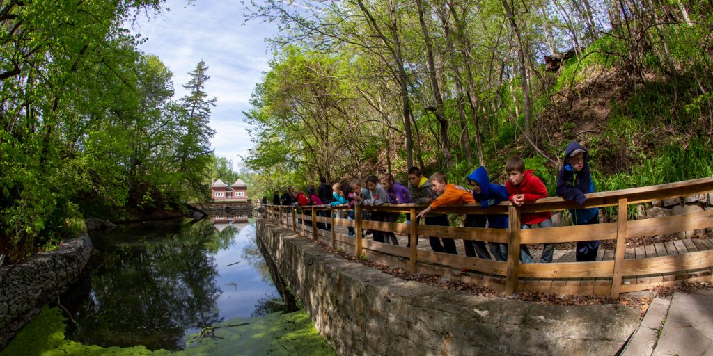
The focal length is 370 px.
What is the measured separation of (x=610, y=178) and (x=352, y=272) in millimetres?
4712

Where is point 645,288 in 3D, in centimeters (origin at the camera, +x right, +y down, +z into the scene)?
(210, 81, 271)

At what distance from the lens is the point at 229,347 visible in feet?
19.6

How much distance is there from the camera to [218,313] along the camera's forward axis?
802 centimetres

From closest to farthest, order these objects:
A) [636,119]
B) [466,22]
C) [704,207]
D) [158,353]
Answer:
[704,207] < [158,353] < [636,119] < [466,22]

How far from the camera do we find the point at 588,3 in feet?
23.4

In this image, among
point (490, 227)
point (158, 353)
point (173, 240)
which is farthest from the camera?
point (173, 240)

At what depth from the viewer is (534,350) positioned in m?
2.65

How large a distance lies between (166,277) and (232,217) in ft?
118

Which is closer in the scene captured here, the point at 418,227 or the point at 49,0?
the point at 418,227

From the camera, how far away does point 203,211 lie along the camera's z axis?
46562mm

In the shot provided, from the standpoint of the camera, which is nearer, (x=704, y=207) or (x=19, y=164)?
(x=704, y=207)

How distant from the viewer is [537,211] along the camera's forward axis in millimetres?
3277

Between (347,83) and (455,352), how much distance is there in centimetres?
1072

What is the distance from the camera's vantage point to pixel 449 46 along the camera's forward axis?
877cm

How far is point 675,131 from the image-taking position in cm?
644

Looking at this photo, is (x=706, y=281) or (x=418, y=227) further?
(x=418, y=227)

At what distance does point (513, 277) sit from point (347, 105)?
15.8 metres

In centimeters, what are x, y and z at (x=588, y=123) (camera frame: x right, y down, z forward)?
(515, -121, 829)

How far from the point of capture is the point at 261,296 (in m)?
9.26

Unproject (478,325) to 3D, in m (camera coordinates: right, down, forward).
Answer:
(0.97, 1.18, 2.99)

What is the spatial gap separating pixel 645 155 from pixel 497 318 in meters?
5.55

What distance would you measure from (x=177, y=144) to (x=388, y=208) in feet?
105
